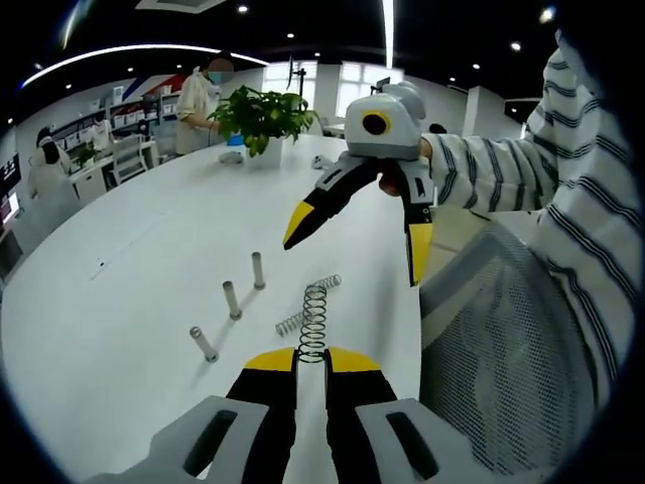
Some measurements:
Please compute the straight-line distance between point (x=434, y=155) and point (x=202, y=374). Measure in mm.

Straight line: 374 mm.

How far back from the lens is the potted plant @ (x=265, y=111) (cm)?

I'd say 59.5 cm.

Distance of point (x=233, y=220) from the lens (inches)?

Point (x=233, y=220) sits about 17.3 in away.

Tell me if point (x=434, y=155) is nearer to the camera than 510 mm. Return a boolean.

True

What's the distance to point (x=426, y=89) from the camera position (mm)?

I'd say 3304 mm.

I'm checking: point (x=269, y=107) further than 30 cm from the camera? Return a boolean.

True

